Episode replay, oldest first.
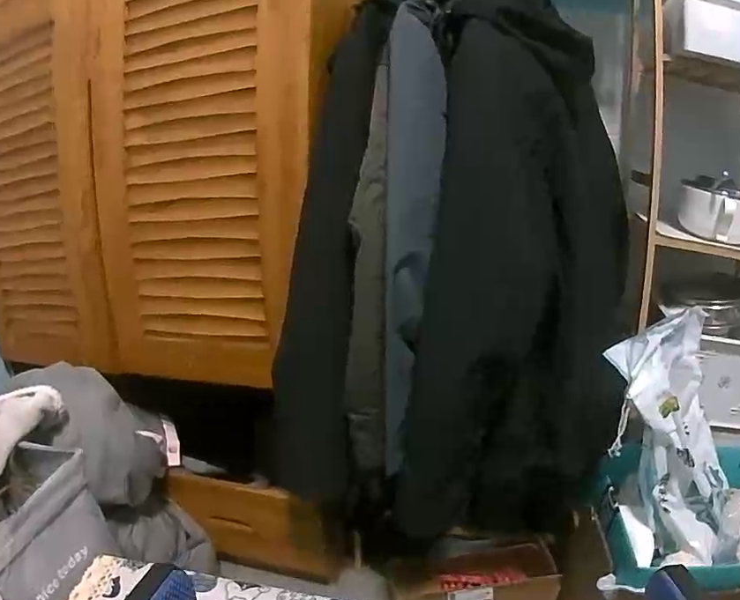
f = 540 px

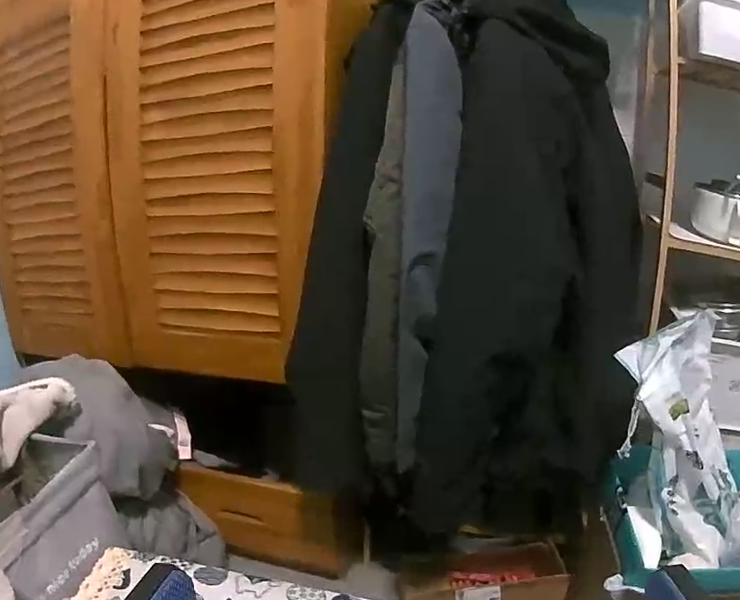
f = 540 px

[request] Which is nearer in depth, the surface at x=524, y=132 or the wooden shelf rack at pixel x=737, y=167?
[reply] surface at x=524, y=132
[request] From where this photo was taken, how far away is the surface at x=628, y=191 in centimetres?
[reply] 87.2
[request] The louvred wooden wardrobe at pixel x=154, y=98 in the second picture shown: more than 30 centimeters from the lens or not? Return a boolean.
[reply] true
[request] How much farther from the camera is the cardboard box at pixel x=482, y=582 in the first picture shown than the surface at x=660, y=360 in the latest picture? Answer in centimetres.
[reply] 19.3
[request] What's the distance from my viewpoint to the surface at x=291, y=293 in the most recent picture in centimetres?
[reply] 78.9
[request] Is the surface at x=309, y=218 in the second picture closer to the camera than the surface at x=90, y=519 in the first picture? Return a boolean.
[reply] false
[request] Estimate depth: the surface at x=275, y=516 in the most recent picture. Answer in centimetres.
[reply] 93.1
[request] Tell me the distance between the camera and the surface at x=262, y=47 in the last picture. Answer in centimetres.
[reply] 69.5
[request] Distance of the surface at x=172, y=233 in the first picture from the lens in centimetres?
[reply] 80.4
